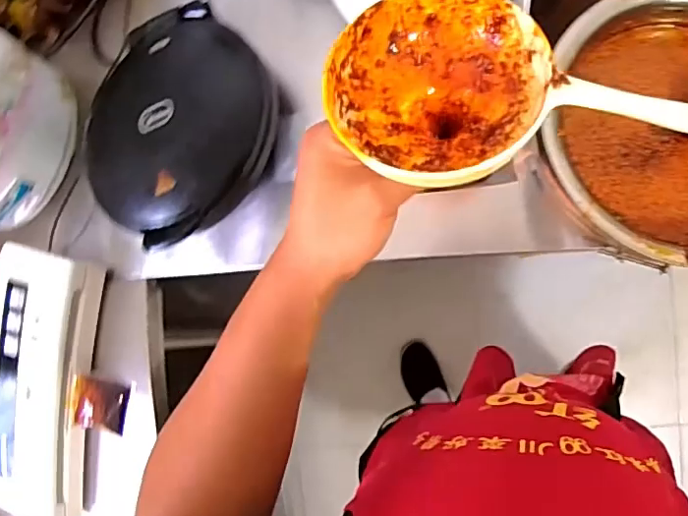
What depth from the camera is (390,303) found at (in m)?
1.47

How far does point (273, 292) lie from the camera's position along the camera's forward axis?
36.6 centimetres

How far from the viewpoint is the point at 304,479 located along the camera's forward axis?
1.49 m

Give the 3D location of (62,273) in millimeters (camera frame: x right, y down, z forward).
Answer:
(-391, 15, 759)

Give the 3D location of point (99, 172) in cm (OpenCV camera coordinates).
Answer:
(-33.8, -11.3, 76.3)

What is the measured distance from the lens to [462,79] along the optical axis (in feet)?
1.05

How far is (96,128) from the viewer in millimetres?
779

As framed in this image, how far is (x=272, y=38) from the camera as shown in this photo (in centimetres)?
86.4

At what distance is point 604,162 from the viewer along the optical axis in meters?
0.51

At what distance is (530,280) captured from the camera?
1401mm

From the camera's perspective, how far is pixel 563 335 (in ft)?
4.42

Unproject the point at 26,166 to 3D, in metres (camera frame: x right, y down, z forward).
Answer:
(-0.466, -0.129, 0.768)
